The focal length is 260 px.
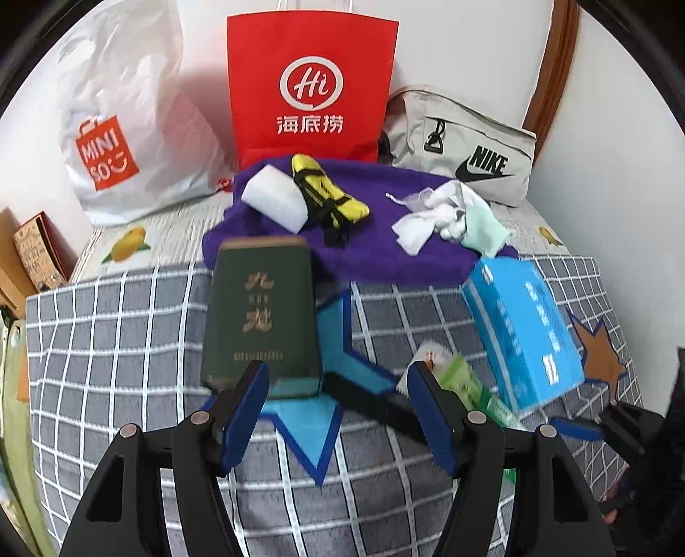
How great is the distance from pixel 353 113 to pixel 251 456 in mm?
427

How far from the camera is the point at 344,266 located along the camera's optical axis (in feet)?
0.81

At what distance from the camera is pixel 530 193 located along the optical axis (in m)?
0.58

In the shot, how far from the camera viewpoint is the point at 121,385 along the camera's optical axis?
17.3 centimetres

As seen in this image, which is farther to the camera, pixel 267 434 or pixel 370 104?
pixel 370 104

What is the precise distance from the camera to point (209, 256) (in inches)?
8.31

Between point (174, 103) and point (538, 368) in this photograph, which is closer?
point (538, 368)

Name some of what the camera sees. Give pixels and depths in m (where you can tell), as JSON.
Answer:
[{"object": "purple towel", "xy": [385, 253]}, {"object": "green box", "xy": [261, 317], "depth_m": 0.168}]

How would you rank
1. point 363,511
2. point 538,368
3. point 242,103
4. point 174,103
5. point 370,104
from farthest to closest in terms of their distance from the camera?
1. point 370,104
2. point 242,103
3. point 174,103
4. point 538,368
5. point 363,511

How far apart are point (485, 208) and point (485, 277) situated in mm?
108

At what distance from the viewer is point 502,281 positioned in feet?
0.73

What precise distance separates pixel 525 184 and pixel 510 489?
547 millimetres

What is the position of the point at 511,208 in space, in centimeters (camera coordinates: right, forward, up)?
(36.7, 44.4, 18.8)

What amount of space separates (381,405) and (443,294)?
5.66 inches

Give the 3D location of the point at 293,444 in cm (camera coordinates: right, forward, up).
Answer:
(-3.4, 17.6, -11.2)

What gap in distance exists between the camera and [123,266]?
0.25 metres

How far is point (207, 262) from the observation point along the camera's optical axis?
0.22m

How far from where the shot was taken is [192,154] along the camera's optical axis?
10.87 inches
